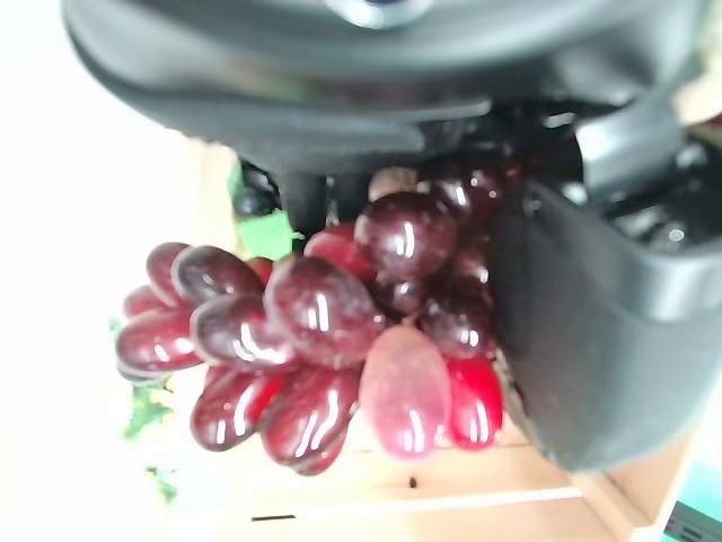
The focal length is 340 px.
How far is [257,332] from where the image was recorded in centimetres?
6.7

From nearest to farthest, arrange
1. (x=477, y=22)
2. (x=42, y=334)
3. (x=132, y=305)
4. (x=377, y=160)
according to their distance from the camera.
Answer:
(x=477, y=22)
(x=377, y=160)
(x=132, y=305)
(x=42, y=334)

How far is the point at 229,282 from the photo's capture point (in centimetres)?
7.8

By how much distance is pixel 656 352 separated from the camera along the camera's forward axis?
1.88 inches

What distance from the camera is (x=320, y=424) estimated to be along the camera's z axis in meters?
0.07

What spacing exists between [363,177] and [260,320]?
0.06 m

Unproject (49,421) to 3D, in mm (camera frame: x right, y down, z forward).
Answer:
(-417, 177, 429)

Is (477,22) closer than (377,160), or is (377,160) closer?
(477,22)

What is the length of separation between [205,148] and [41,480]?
534 mm

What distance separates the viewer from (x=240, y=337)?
6.6cm

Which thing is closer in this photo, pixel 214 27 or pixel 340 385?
pixel 214 27

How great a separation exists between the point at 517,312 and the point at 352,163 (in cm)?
4.3

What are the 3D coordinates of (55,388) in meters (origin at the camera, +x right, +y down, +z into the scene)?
(-0.407, 0.135, 0.429)

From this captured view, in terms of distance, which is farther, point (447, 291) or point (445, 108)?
point (447, 291)

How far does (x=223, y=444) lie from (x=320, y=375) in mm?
26

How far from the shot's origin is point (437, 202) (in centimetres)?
6.8

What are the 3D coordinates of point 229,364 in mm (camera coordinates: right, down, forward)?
(-30, 16, 69)

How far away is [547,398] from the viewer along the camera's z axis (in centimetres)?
6.6

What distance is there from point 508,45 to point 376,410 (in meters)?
0.06

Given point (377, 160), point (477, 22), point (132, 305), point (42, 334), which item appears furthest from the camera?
point (42, 334)

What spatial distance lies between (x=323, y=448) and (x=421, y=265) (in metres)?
0.04

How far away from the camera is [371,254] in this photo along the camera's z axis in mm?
69

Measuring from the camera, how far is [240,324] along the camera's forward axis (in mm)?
66
